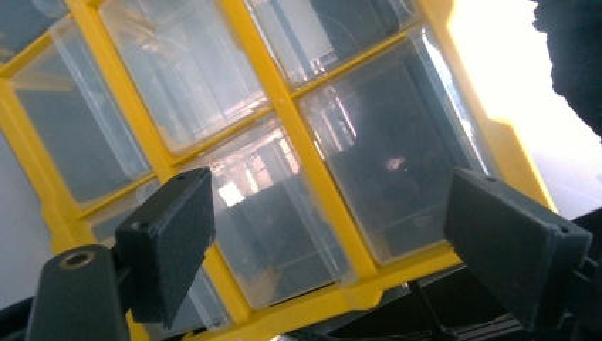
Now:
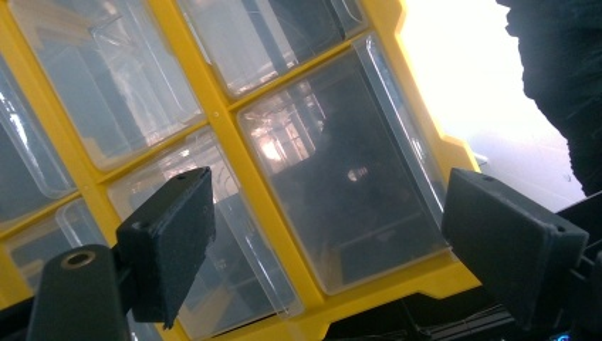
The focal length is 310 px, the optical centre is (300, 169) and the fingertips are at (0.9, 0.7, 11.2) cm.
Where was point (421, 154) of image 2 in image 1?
[472, 133]
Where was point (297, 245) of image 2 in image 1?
[353, 219]
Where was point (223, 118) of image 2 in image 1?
[287, 105]
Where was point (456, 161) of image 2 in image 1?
[504, 140]
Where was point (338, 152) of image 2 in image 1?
[393, 132]
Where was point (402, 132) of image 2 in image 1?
[454, 113]
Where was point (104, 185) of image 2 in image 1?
[176, 167]
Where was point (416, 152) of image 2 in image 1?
[467, 132]
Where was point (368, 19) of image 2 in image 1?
[421, 12]
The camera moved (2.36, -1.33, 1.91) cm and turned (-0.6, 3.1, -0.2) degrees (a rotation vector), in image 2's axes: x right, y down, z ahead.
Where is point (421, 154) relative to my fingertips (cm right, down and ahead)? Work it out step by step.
Match in image 1: (472, 133)
Lens distortion: small
Without the rotation = (472, 133) rotated by (0.6, -3.1, 0.2) degrees = (451, 131)
Parallax in x = 451 - 421 = 30 px
Pixels from centre = 451 - 300 = 151 px
Depth = (focal length * move right - pixels from centre * move ahead) / parallax = (310 * 2.36 - 151 * 1.91) / 30 = (731.6 - 288.41) / 30 = 443.19 / 30 = 14.8 cm
Right of the camera = (x - centre x) * depth / focal length = (421 - 300) * 14.8 / 310 = 5.8 cm
Down from the camera = (y - centre y) * depth / focal length = (154 - 169) * 14.8 / 310 = -0.7 cm
Offset = (right, down, depth) - fingertips = (5.8, -0.7, 14.8) - (0.9, 0.7, 11.2) = (4.9, -1.4, 3.6) cm
Is that point where the fingertips would close? no
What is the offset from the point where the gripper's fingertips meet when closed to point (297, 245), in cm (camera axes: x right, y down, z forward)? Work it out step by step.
Match in image 1: (353, 219)
Lens distortion: small
Without the rotation = (353, 219) rotated by (0.6, -3.1, 0.2) degrees = (336, 215)
Parallax in x = 336 - 297 = 39 px
Pixels from centre = 336 - 300 = 36 px
Depth = (focal length * move right - pixels from centre * move ahead) / parallax = (310 * 2.36 - 36 * 1.91) / 39 = (731.6 - 68.76) / 39 = 662.84 / 39 = 17.0 cm
Right of the camera = (x - centre x) * depth / focal length = (297 - 300) * 17.0 / 310 = -0.2 cm
Down from the camera = (y - centre y) * depth / focal length = (245 - 169) * 17.0 / 310 = 4.2 cm
Offset = (right, down, depth) - fingertips = (-0.2, 4.2, 17.0) - (0.9, 0.7, 11.2) = (-1.1, 3.5, 5.8) cm
Is that point where the fingertips would close? no
